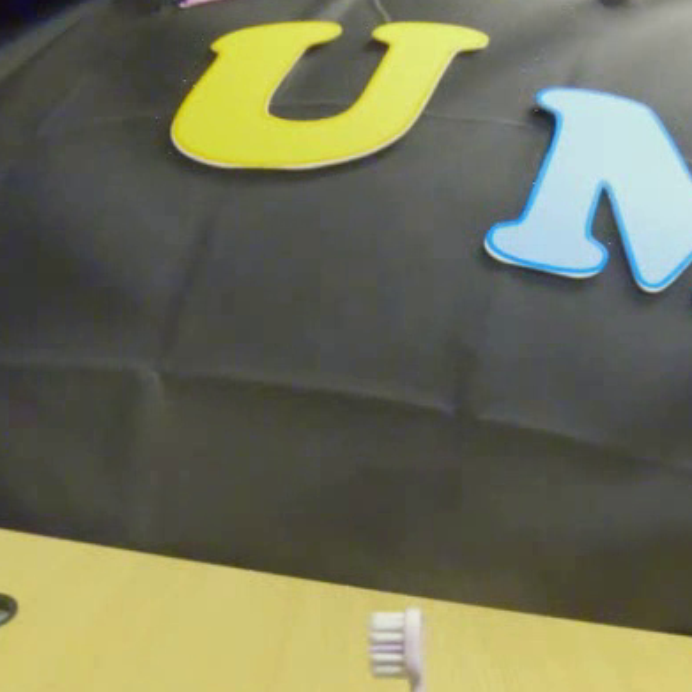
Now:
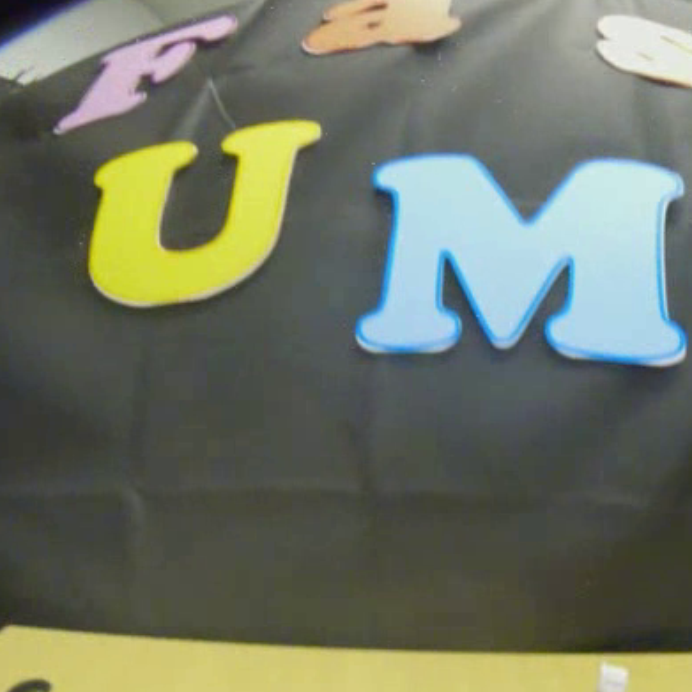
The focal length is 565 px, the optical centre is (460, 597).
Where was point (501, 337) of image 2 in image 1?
[650, 280]
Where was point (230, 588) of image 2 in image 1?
[257, 506]
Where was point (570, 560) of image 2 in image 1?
[651, 529]
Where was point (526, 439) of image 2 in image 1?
[642, 393]
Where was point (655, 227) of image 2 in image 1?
out of view
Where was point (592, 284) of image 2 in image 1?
out of view
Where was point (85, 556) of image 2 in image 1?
[75, 446]
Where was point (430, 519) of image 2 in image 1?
[521, 459]
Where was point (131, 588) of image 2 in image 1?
[126, 492]
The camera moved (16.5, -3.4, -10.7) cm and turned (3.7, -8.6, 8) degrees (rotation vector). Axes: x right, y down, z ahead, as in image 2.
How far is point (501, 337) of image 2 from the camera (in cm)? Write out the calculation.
Match in image 1: (650, 280)
Lens distortion: too large to triangulate
Estimated depth ≈ 59.0 cm
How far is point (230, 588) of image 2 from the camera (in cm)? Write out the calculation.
Match in image 1: (257, 506)
Lens distortion: too large to triangulate
Estimated depth ≈ 70.8 cm
